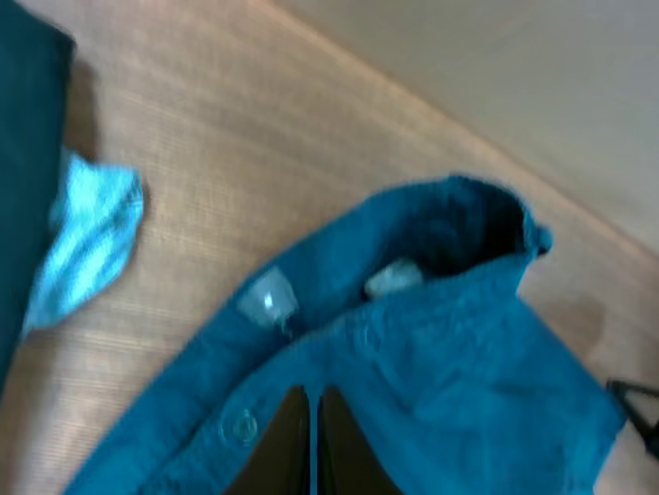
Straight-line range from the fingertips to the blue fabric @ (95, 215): 17 cm.
